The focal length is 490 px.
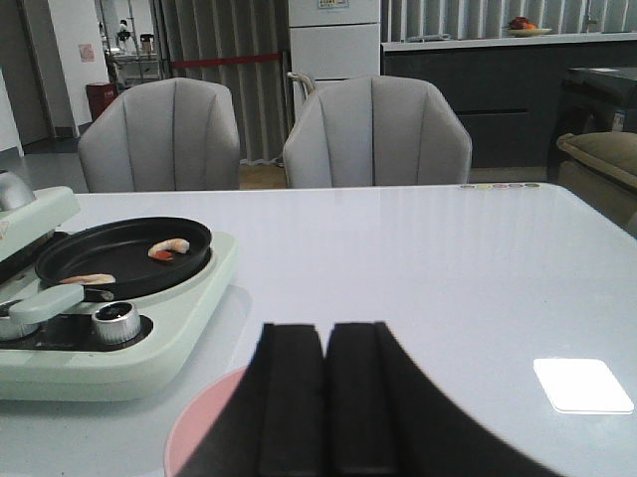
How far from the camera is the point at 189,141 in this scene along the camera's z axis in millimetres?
1499

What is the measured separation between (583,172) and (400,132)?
626mm

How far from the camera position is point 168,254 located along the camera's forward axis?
0.53m

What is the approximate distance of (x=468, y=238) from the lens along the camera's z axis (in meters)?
0.69

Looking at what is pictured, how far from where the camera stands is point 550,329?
470mm

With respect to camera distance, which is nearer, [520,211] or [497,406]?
[497,406]

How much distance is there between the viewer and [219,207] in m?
0.86

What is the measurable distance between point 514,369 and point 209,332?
11.15 inches

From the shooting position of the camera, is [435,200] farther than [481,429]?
Yes

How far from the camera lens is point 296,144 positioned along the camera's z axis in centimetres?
127.5

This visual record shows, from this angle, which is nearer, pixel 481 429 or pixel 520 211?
pixel 481 429

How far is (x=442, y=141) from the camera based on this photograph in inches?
49.64

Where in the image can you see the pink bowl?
(204,427)

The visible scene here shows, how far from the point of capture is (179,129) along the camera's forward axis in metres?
1.51

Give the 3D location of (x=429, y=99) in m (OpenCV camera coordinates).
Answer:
(0.301, -0.336, 1.300)

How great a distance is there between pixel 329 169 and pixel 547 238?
748 mm

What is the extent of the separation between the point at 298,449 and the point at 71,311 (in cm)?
40.7

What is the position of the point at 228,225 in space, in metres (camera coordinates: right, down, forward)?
(-0.137, -0.003, 0.774)
